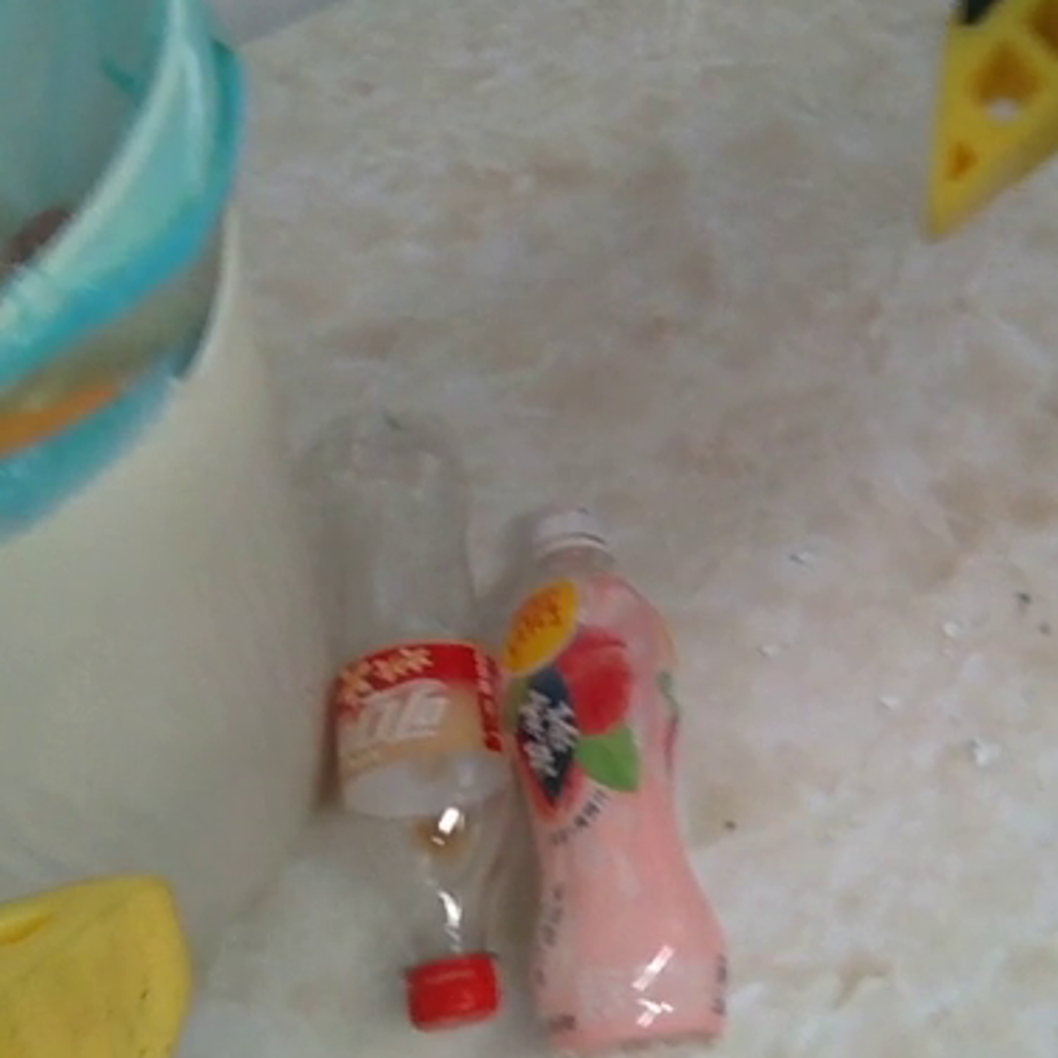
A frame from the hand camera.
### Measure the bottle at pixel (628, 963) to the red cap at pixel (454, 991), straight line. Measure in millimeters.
Straight line: 59 mm.

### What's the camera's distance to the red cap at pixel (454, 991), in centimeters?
Estimated at 35.8 cm.

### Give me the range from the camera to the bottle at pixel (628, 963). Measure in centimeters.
Its depth is about 34.8 cm.

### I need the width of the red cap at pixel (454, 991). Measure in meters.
The red cap at pixel (454, 991): about 0.028 m.

